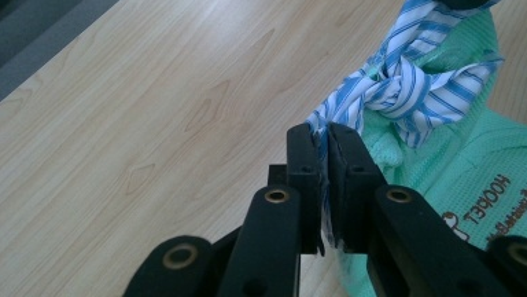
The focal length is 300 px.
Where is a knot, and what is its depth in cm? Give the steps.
Location: (395, 94)
Opposite edges: (383, 114), (414, 67)
Size in pixels = √((414 − 383)² + (114 − 67)²) = 56 px
Real size ≈ 2.0 cm
Depth = focal length × real size ÷ size in pixels = 300 × 2.0 ÷ 56 = 10.7 cm
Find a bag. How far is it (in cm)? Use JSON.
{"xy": [492, 173], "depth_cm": 21.2}
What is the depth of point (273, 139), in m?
0.25
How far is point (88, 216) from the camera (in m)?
0.24
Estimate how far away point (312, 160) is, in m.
0.08
